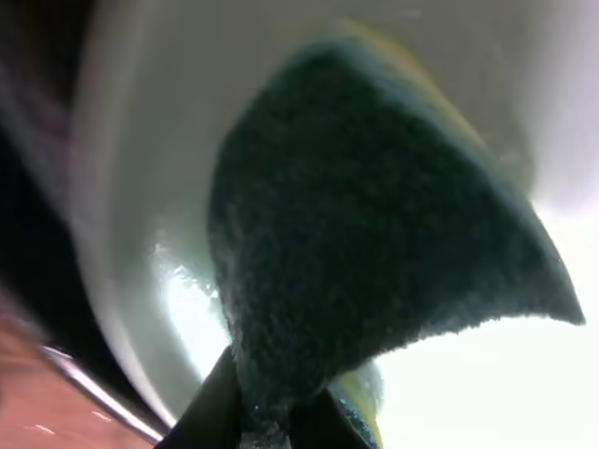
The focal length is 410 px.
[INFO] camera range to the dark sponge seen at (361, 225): 8.9 centimetres.
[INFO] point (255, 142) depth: 8.8 centimetres.
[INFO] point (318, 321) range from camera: 8.3 centimetres.
